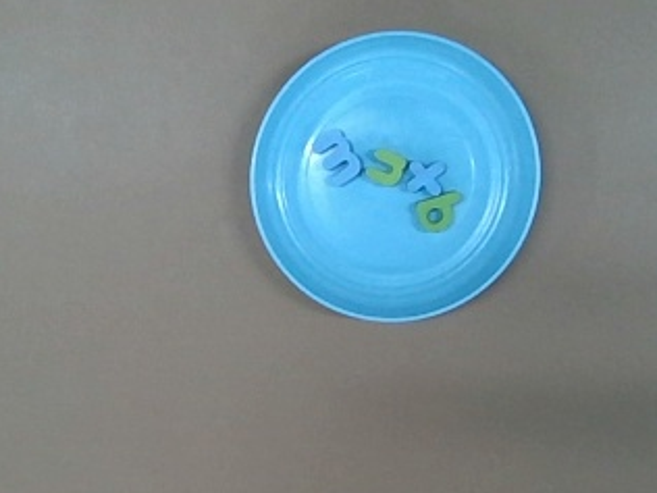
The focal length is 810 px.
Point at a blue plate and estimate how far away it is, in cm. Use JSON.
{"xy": [398, 148], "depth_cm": 57.4}
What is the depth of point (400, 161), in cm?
57.2
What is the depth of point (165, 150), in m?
0.596
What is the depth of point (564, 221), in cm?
57.9
